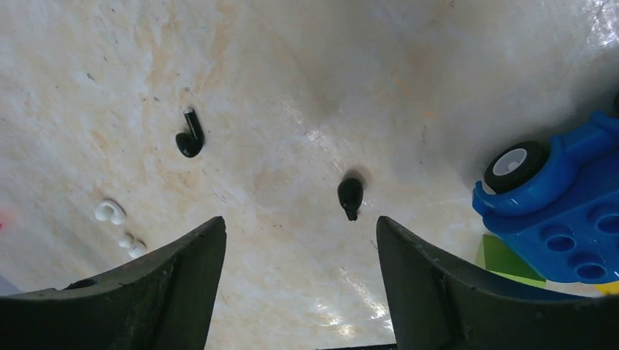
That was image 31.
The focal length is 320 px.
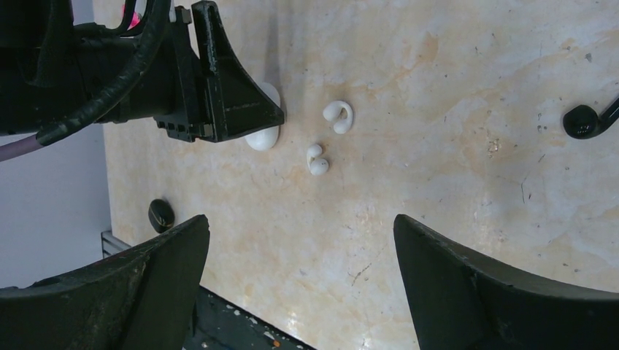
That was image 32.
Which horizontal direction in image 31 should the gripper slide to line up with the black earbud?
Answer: left
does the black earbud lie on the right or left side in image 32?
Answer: right
